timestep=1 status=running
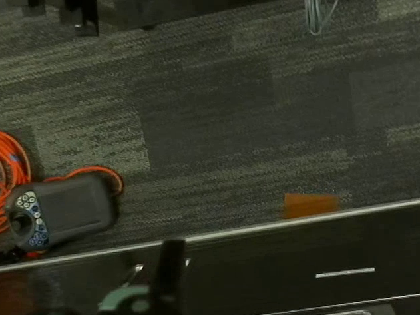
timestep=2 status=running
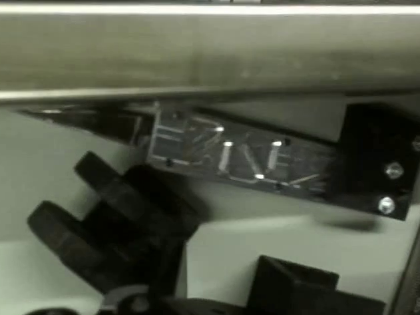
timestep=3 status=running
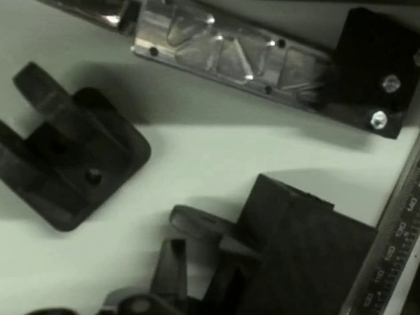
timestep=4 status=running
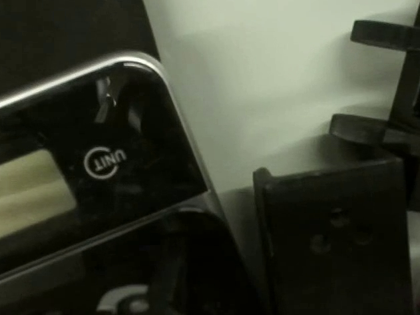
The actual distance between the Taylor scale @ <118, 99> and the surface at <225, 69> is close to 5 centimeters.
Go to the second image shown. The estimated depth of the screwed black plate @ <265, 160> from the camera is 16 centimeters.
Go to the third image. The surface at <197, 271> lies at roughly 17 centimeters from the camera.
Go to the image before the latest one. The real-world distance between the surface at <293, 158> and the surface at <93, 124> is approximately 7 centimeters.
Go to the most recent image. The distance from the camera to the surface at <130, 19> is 16 centimeters.
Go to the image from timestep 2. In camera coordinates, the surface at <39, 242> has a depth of 16 centimeters.
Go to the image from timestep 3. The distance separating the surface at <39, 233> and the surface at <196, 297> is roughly 6 centimeters.
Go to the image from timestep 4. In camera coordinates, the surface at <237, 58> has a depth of 18 centimeters.
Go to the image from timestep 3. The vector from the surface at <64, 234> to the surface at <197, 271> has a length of 5 centimeters.
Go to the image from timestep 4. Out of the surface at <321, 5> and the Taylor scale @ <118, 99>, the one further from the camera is the surface at <321, 5>.
